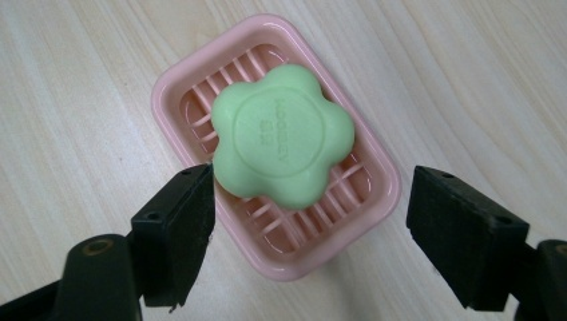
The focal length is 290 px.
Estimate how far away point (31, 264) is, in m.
0.170
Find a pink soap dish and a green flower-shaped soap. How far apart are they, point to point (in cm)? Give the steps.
Pink soap dish: at (288, 241), depth ≈ 15.0 cm
Green flower-shaped soap: at (284, 130), depth ≈ 12.1 cm
Gap in the image plane ≈ 5.4 cm
Depth gap = 15.0 - 12.1 = 2.9 cm
Straight-line distance = sqrt(gap in the image plane^2 + depth gap^2) = sqrt(5.4^2 + 2.9^2) = 6.1 cm
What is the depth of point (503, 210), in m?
0.067
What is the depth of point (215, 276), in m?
0.168
